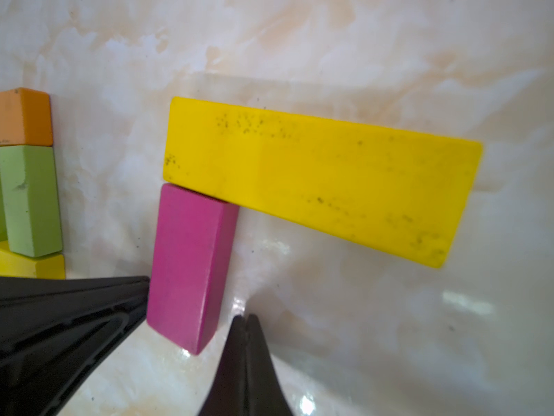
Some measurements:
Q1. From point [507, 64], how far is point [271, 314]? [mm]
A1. 103

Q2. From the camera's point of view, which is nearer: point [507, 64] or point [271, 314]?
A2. point [507, 64]

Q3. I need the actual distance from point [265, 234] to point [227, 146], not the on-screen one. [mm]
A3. 36

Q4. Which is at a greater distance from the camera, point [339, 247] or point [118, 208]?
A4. point [118, 208]

